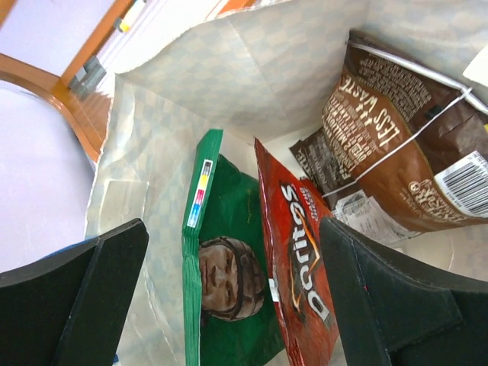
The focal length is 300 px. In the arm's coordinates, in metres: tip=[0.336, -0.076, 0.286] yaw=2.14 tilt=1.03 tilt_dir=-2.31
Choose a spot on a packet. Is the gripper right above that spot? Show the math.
Packet: pixel (293, 209)
Going straight down, the gripper lands at: (289, 220)
Error right in the image ≈ -0.001 m
Error up in the image ≈ 0.009 m
Image right, in the arm's axes = (cos(yaw), sin(yaw)) = (cos(2.14), sin(2.14)) = (-0.539, 0.842)
Image up, in the arm's axes = (-sin(yaw), cos(yaw)) = (-0.842, -0.539)
Move = error right · image right + error up · image up = -0.001 · (-0.539, 0.842) + 0.009 · (-0.842, -0.539) = (-0.007, -0.006) m
Target = tip + move = (0.336, -0.076) + (-0.007, -0.006) = (0.329, -0.082) m
Length of the move = √((-0.007)² + (-0.006)²) = 0.009 m
Lined up (within 0.02 m)? 0.009 < 0.02, so yes
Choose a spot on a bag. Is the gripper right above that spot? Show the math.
Bag: pixel (256, 72)
Going straight down, the gripper lands at: (289, 220)
Error right in the image ≈ -0.008 m
Error up in the image ≈ 0.107 m
Image right, in the arm's axes = (cos(yaw), sin(yaw)) = (cos(2.14), sin(2.14)) = (-0.539, 0.842)
Image up, in the arm's axes = (-sin(yaw), cos(yaw)) = (-0.842, -0.539)
Move = error right · image right + error up · image up = -0.008 · (-0.539, 0.842) + 0.107 · (-0.842, -0.539) = (-0.086, -0.064) m
Target = tip + move = (0.336, -0.076) + (-0.086, -0.064) = (0.250, -0.140) m
Length of the move = √((-0.086)² + (-0.064)²) = 0.107 m
Lined up (within 0.02 m)? 0.107 ≥ 0.02, so no
